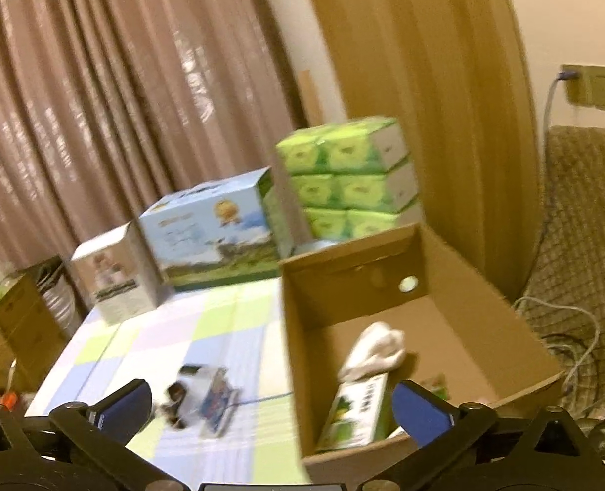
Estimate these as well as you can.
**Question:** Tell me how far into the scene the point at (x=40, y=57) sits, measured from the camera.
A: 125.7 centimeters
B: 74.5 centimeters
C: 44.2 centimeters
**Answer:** A

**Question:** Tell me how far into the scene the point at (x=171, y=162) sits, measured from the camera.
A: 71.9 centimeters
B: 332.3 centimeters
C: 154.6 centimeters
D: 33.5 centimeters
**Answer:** C

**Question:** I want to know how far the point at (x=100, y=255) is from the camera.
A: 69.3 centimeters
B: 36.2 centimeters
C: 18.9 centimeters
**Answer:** A

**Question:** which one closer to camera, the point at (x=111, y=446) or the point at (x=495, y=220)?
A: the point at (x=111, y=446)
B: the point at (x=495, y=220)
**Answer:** A

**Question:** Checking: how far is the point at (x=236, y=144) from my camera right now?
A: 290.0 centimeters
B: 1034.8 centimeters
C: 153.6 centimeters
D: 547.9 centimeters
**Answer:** C

